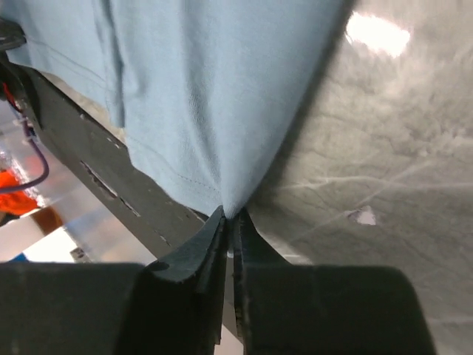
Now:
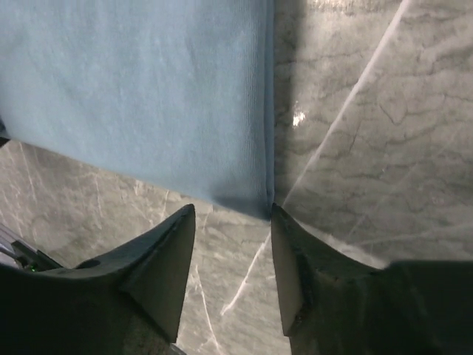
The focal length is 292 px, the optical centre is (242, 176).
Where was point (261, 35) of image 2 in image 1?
moved
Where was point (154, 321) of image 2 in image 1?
on the gripper
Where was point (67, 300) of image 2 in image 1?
on the gripper
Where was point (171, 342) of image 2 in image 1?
on the gripper
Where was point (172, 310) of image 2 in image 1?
on the gripper
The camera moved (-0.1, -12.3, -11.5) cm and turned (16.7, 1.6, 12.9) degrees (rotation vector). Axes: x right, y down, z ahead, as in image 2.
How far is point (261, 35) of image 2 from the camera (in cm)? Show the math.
Match in image 1: it moved, so can't triangulate
Estimated depth ≈ 11.2 cm
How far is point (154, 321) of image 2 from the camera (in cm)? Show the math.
Match in image 1: it moves with the camera, so can't triangulate
Estimated depth ≈ 8.0 cm
